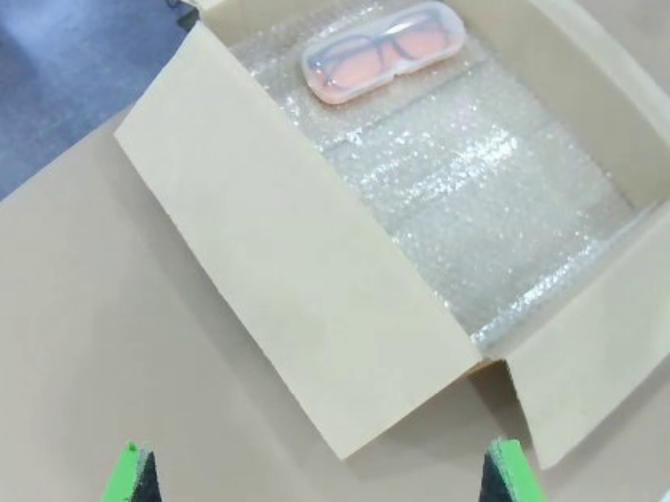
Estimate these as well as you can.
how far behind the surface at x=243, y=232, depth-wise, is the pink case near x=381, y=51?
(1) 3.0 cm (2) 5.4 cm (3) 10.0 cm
3
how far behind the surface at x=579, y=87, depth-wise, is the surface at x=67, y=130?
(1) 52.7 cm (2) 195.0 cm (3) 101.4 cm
3
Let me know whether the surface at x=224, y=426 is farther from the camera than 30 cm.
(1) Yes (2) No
1
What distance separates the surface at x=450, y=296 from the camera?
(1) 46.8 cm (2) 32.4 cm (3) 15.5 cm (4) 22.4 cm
1
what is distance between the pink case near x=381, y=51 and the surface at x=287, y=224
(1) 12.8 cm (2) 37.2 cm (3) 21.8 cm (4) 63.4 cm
3
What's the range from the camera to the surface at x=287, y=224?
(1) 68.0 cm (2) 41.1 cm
2
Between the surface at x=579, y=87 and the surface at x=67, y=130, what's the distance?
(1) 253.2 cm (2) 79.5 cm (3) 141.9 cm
3
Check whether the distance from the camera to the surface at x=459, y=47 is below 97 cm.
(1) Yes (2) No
1
